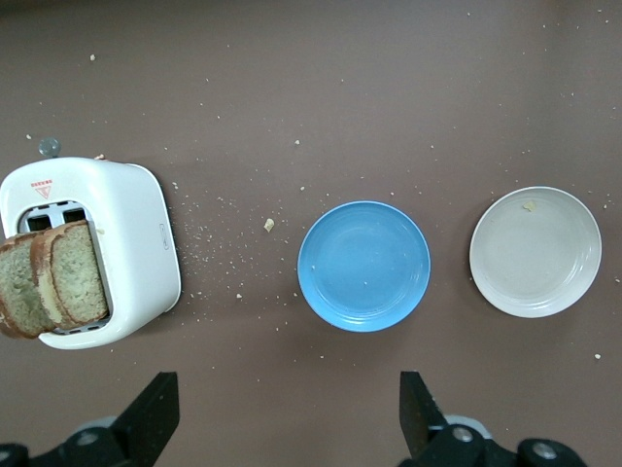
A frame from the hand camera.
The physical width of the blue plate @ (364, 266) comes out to 19.8cm.
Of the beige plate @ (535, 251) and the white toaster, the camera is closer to the white toaster.
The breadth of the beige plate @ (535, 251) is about 20.0cm.
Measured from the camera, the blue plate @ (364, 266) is 57.8cm away.
